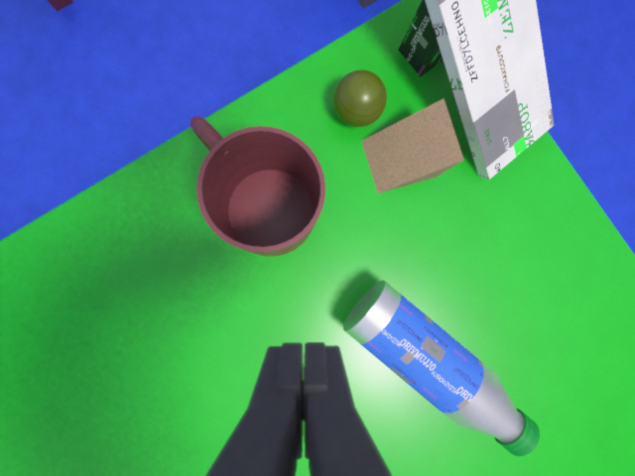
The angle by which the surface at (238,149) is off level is 90°.
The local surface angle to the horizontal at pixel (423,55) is 90°.
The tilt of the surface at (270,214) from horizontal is 0°.
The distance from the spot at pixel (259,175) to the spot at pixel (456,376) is 8.3 inches.
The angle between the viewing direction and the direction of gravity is 6°.
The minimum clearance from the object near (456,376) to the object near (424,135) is 3.0 inches.
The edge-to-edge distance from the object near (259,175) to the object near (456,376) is 2.6 inches.
